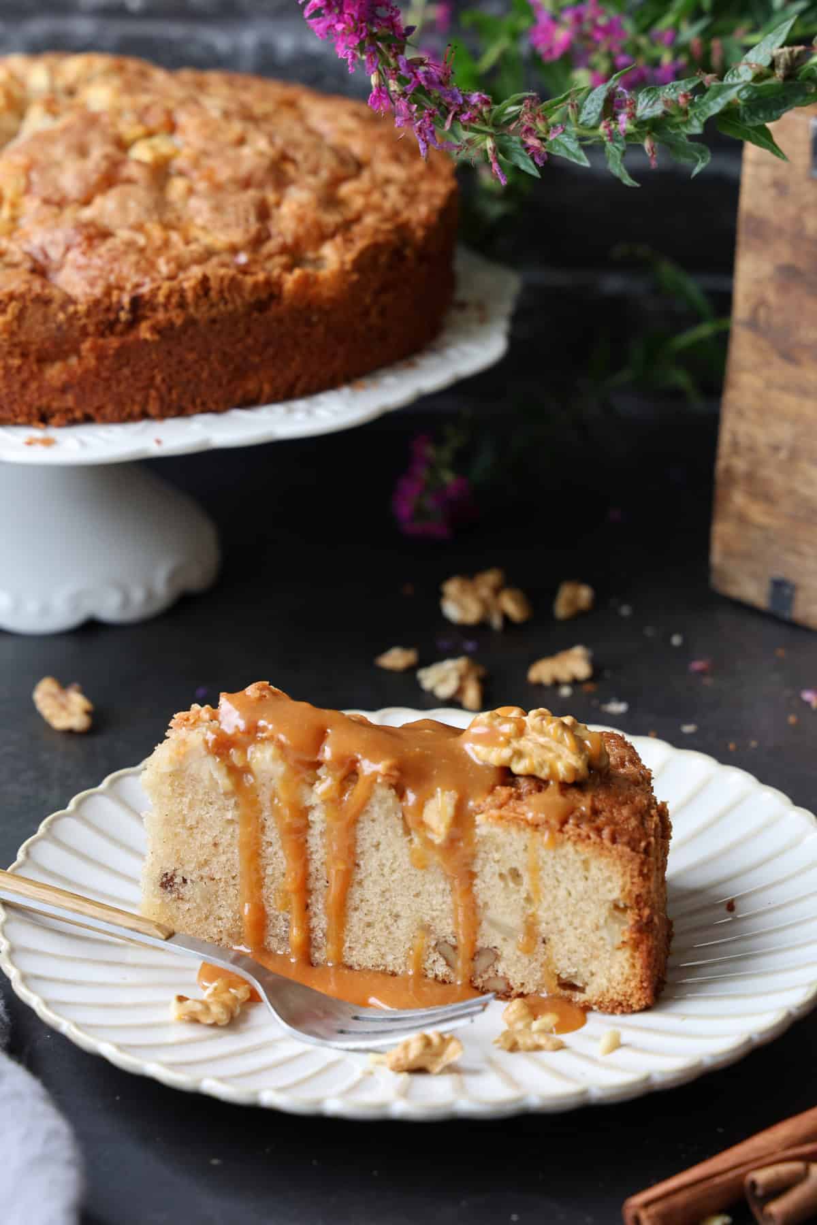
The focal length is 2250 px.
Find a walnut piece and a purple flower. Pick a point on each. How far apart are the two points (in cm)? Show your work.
Walnut piece: pixel (536, 744), depth ≈ 45.7 cm
Purple flower: pixel (430, 494), depth ≈ 71.6 cm
Difference across the image ≈ 6.7 cm
Depth difference = 71.6 - 45.7 = 25.9 cm
Total distance = sqrt(difference across the image^2 + depth difference^2) = sqrt(6.7^2 + 25.9^2) = 26.8 cm
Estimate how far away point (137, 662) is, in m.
0.637
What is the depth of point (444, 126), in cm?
47.8
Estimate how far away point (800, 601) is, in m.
0.649
